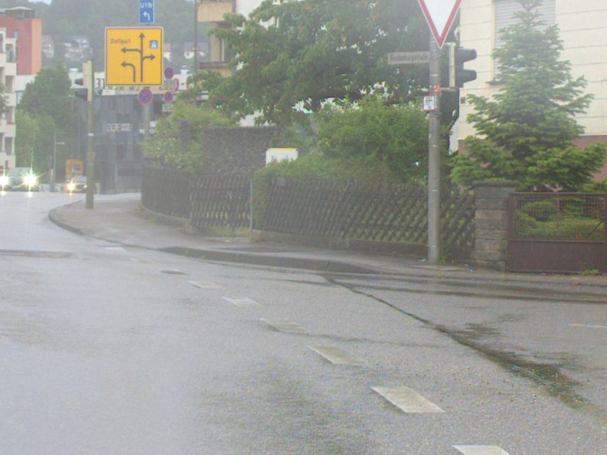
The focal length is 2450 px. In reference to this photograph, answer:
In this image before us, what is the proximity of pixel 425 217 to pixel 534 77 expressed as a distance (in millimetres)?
2352

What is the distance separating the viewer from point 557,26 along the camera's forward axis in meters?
37.1

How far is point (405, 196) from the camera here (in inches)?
1295

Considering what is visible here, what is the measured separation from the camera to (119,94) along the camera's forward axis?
6234 cm

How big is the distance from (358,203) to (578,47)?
3832 mm

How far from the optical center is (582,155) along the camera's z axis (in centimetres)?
3175

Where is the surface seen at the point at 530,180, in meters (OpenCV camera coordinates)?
(2.92, -0.61, 31.58)

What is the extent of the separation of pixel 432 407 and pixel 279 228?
856 inches

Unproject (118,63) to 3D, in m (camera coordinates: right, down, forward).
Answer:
(-4.73, -4.16, 62.44)

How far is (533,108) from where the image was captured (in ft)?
105

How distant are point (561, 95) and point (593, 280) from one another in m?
4.29

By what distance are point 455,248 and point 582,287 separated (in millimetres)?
4363

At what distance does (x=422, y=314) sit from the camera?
22.4 metres

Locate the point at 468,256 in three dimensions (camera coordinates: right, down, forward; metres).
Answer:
(2.14, 0.37, 31.81)

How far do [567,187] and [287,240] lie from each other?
16.0 feet

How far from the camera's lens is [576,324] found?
2112 cm

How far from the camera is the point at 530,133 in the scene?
105 feet

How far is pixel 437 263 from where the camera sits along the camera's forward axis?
31252 mm
